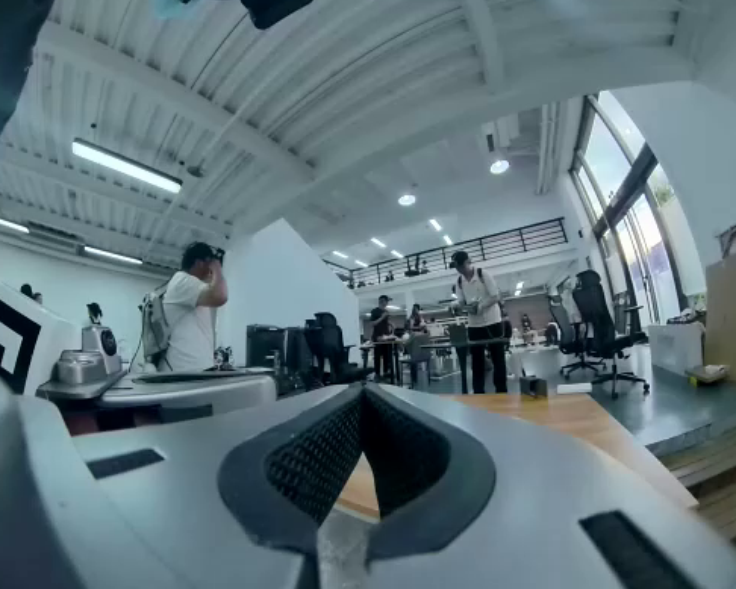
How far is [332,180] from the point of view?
6.951 ft

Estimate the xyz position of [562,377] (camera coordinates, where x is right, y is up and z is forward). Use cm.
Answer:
(270.2, -121.8, 255.7)

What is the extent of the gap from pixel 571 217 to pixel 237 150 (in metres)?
7.09

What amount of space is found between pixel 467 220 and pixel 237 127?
6647mm

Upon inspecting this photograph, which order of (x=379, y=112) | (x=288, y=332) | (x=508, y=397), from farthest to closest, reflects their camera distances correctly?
(x=288, y=332) → (x=379, y=112) → (x=508, y=397)

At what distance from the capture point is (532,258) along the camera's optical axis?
17.746ft

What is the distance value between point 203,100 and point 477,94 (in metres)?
2.15

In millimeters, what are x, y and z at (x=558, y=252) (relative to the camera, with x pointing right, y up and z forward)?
(5095, 1040, 5001)

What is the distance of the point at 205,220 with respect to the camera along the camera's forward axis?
288.7 centimetres

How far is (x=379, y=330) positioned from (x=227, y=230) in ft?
10.28

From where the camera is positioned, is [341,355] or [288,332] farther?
[288,332]

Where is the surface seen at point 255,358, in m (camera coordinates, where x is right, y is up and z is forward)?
(-1.631, -0.945, 3.089)

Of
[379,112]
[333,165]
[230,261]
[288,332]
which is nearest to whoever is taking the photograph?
[379,112]

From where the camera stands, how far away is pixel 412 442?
8.2 centimetres

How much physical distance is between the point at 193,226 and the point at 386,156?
9.518ft

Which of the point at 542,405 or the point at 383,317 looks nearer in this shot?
the point at 542,405

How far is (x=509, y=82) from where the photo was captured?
1.13 m

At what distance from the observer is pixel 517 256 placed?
5.63 m

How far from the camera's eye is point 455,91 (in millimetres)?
1356

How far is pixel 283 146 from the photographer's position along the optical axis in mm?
1868

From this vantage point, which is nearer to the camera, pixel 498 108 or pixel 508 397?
pixel 508 397

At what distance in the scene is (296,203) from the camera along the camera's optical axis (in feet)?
8.04

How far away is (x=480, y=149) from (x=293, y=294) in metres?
5.50
